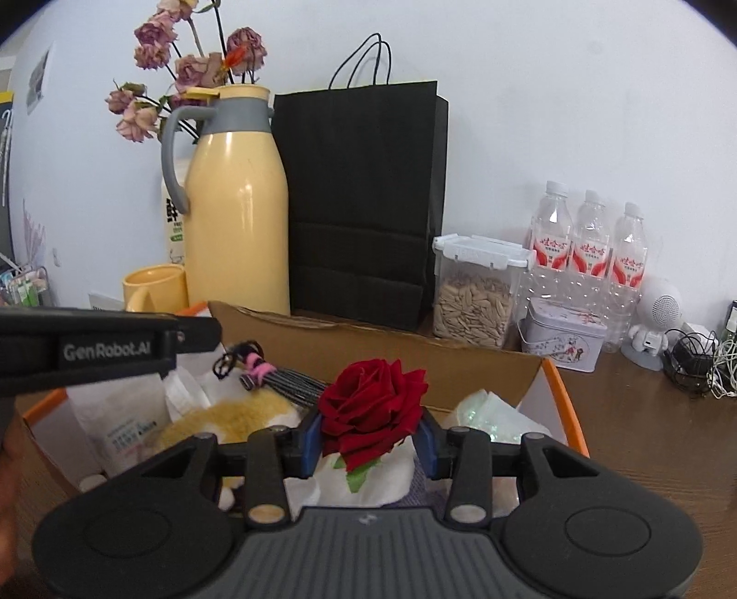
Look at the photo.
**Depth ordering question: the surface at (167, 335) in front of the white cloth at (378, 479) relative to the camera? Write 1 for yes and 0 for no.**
1

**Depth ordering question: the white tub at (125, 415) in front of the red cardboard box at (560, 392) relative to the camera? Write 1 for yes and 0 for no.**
1

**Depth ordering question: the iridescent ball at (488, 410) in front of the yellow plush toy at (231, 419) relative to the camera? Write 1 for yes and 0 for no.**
1

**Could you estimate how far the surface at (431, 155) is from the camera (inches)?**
~14.2 in

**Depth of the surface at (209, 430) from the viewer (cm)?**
~17.3 cm

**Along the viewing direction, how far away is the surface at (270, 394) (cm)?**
~21.2 cm

